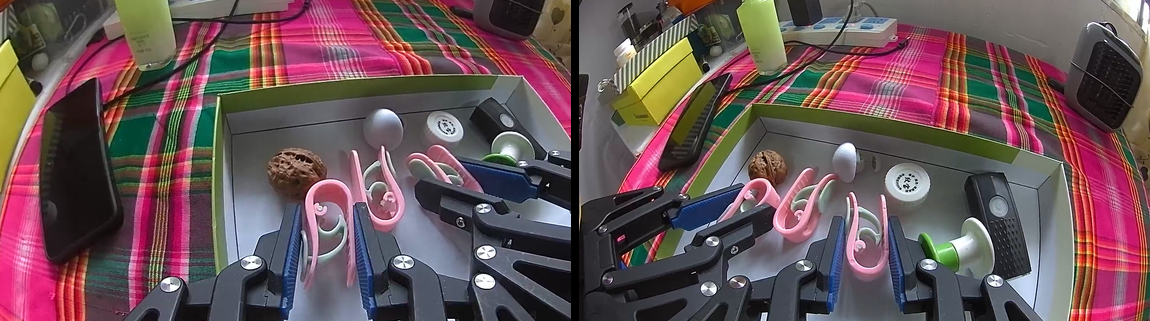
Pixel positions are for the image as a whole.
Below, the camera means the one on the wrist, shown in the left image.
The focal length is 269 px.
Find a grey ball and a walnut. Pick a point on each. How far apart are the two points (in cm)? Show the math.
Grey ball: pixel (383, 127), depth ≈ 15.0 cm
Walnut: pixel (297, 172), depth ≈ 12.5 cm
Difference in the image plane ≈ 5.1 cm
Depth difference = 15.0 - 12.5 = 2.5 cm
Distance = √(difference in the image plane² + depth difference²) = √(5.1² + 2.5²) = 5.7 cm
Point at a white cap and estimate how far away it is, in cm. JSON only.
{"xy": [445, 127], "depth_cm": 15.8}
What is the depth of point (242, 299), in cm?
6.2
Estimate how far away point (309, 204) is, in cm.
11.5
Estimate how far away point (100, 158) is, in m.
0.134
